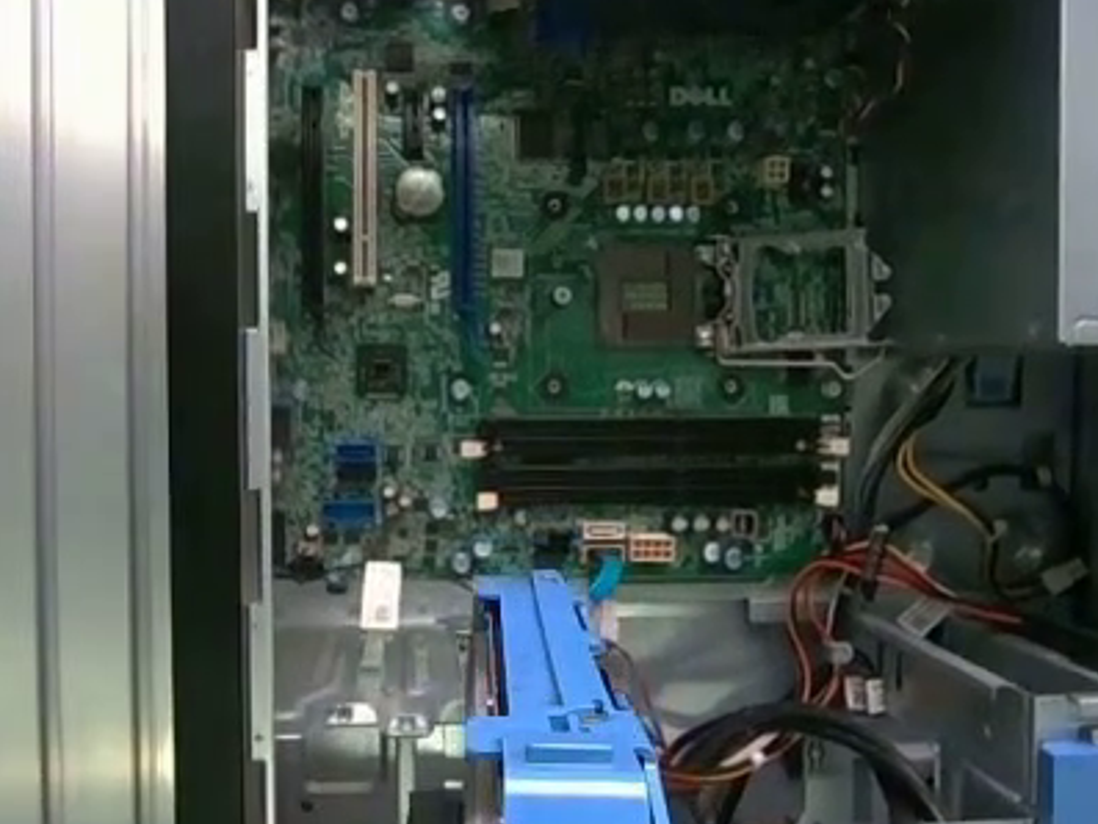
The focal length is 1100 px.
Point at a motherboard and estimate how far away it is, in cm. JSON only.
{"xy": [573, 275], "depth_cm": 45.9}
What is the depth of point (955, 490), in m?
0.478
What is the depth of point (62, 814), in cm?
47.2
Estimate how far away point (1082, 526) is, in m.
0.472
